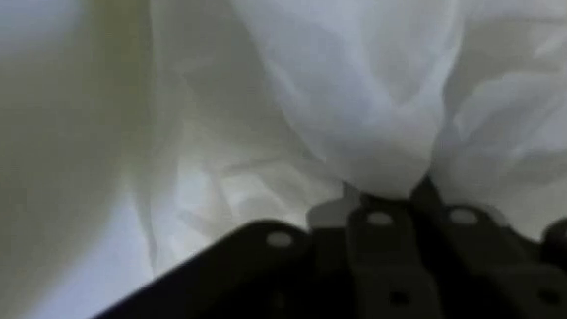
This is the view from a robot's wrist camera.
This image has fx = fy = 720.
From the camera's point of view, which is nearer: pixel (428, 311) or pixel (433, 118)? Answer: pixel (428, 311)
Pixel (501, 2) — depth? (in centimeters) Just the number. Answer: 14
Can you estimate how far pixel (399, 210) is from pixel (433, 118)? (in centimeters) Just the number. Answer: 2
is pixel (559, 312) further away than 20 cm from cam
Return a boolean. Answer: False
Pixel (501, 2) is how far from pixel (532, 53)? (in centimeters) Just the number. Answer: 1
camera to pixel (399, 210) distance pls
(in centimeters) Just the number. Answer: 14
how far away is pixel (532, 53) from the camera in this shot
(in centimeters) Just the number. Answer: 14
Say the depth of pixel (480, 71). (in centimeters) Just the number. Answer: 14
